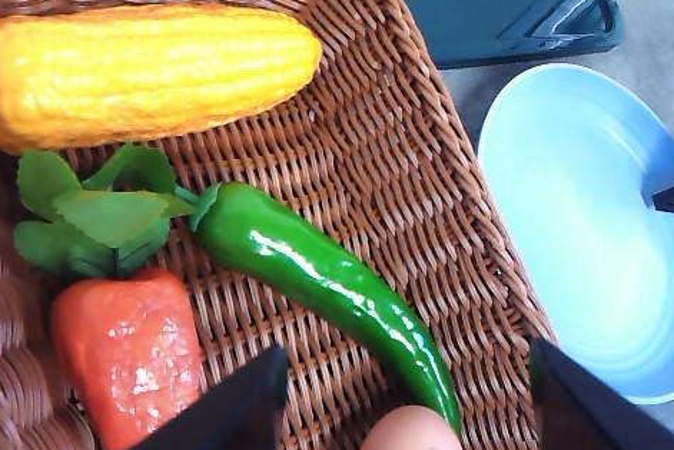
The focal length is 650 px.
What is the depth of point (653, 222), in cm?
44.1
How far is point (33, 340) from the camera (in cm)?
18.9
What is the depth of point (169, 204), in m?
0.196
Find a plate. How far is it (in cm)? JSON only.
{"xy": [575, 152], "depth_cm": 41.9}
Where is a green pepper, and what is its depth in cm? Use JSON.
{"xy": [264, 241], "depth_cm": 23.7}
